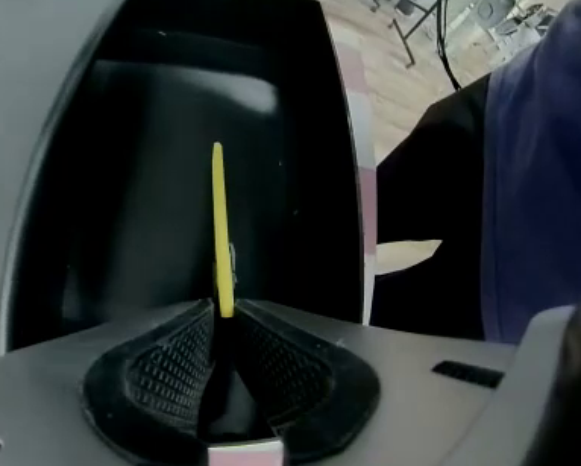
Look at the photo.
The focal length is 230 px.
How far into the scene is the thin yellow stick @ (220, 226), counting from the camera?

11.3 centimetres

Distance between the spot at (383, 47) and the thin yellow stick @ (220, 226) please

191.1 centimetres

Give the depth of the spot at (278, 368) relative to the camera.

8.5 centimetres

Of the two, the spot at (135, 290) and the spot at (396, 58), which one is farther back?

the spot at (396, 58)

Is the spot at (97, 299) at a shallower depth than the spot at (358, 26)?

yes

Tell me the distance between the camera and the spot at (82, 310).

9.0 centimetres

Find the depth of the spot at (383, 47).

133.3 centimetres

